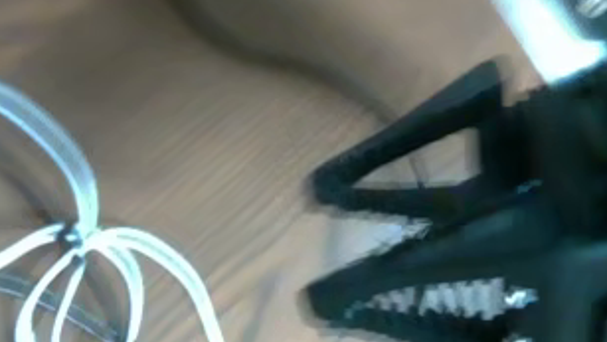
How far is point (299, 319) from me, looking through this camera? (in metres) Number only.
0.395
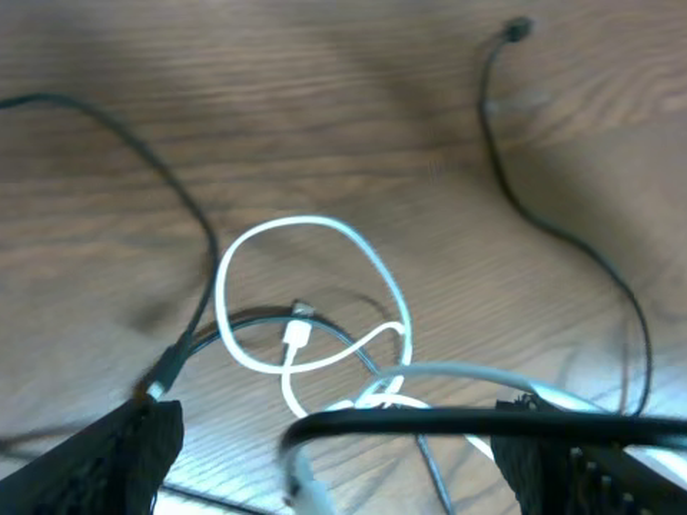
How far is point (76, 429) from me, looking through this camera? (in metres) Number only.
0.235
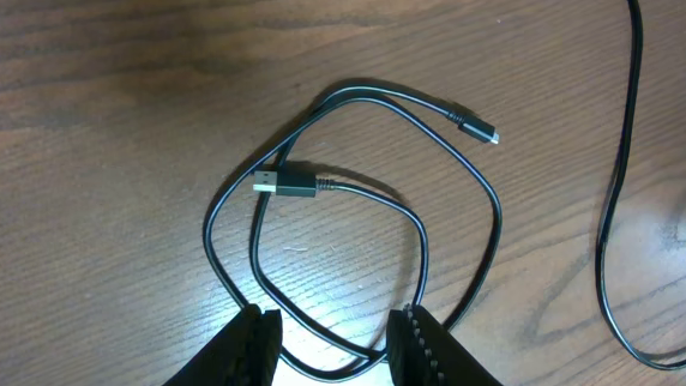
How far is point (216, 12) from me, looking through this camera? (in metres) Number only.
0.205
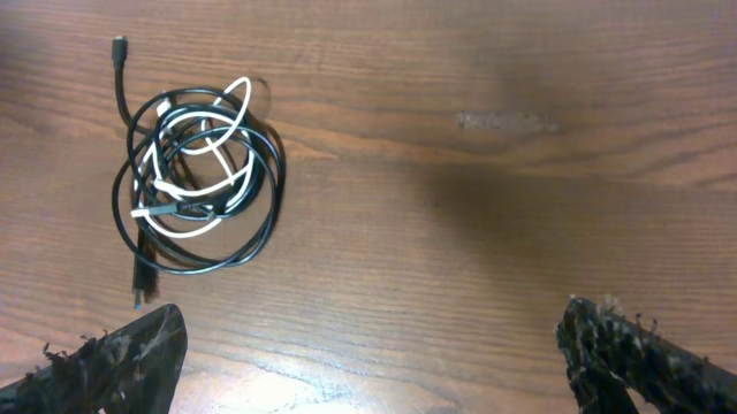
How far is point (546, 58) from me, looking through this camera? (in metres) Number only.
0.325
